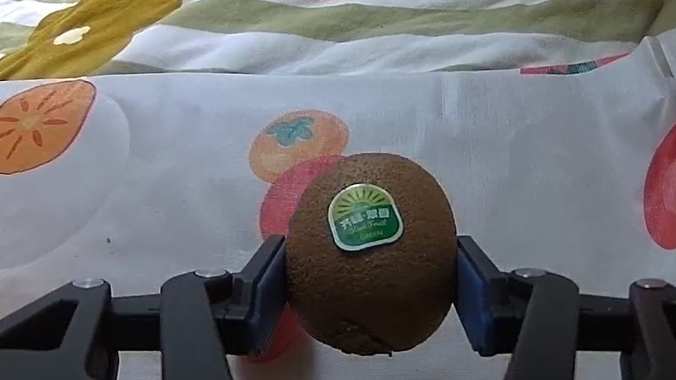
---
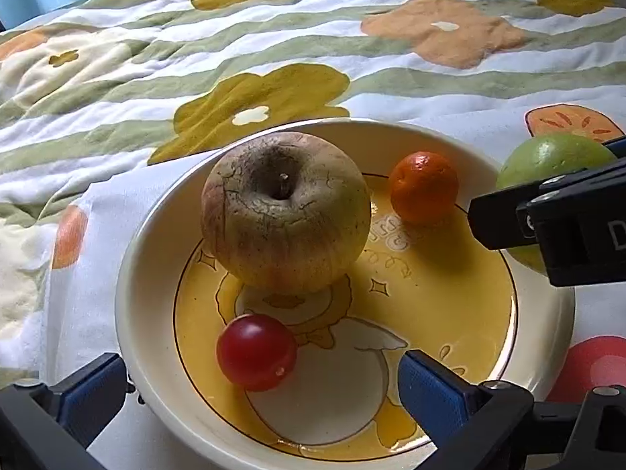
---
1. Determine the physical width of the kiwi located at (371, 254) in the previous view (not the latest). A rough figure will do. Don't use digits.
Four centimetres.
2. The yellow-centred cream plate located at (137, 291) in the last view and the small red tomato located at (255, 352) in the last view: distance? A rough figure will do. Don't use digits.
Six centimetres.
